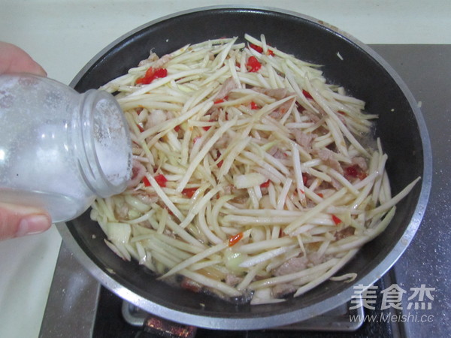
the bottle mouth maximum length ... 2.6 inches
